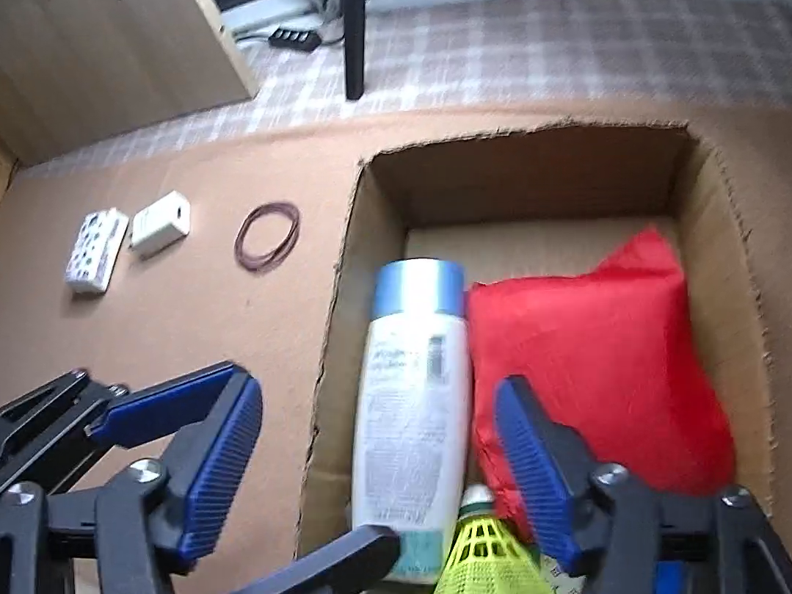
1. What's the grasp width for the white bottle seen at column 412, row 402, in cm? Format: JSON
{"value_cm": 5}
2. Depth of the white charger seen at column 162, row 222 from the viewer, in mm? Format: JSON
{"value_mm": 331}
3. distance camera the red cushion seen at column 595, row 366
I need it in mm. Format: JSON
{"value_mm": 150}
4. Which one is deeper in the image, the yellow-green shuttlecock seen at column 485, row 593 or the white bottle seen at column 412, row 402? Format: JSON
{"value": "white bottle"}
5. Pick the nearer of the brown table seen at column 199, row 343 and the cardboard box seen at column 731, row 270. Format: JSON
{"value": "cardboard box"}
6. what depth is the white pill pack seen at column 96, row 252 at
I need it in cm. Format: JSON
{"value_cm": 35}
